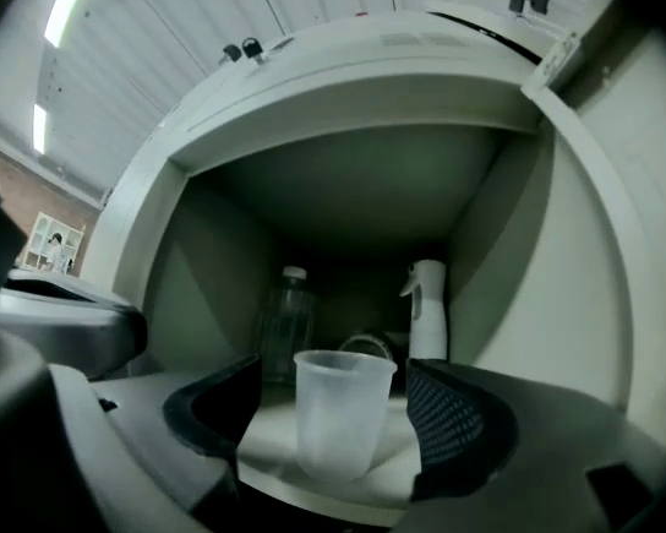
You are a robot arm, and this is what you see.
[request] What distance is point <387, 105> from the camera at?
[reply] About 7.6 centimetres from the camera.
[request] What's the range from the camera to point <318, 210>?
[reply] Somewhere near 23.5 centimetres.
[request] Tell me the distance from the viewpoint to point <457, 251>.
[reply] It's about 22.4 centimetres away.
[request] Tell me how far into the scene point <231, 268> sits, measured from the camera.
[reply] Somewhere near 22.3 centimetres.
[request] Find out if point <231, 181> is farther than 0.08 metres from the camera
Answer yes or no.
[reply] yes
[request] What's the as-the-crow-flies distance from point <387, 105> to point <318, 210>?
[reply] roughly 16.6 centimetres
